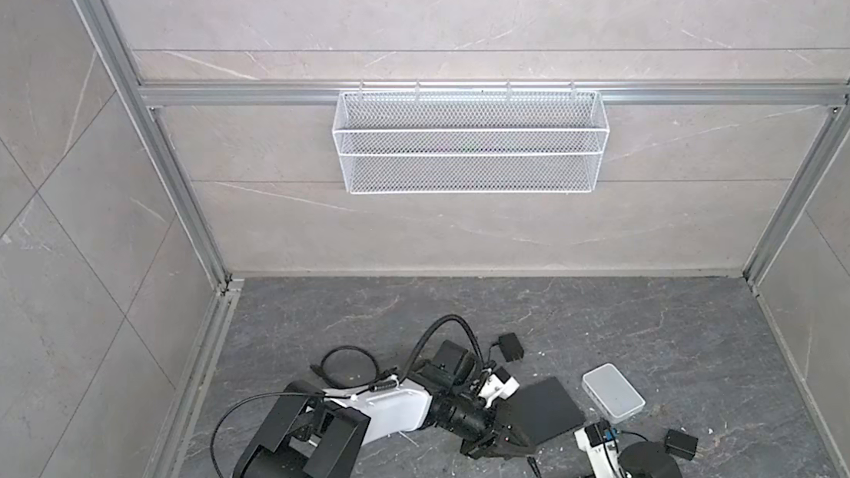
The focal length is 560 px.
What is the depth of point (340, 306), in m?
1.179
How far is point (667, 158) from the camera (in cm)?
105.2
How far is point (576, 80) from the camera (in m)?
0.938
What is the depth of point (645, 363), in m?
1.089
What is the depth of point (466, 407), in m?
0.840
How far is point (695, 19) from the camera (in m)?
0.871
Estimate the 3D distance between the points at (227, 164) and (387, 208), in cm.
31.1
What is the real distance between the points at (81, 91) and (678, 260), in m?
1.151
